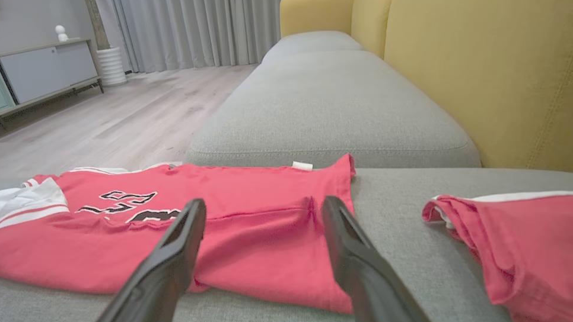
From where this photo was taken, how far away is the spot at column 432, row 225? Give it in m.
About 0.258 meters.
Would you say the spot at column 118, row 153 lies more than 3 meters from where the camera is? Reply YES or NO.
NO.
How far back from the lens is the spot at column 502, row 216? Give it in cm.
About 19.9 centimeters.
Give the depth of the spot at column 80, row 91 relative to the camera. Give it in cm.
About 282.5 centimeters.
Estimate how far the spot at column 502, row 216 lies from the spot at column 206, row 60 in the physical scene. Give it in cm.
About 381.2 centimeters.
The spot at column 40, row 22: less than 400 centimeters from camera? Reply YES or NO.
YES.
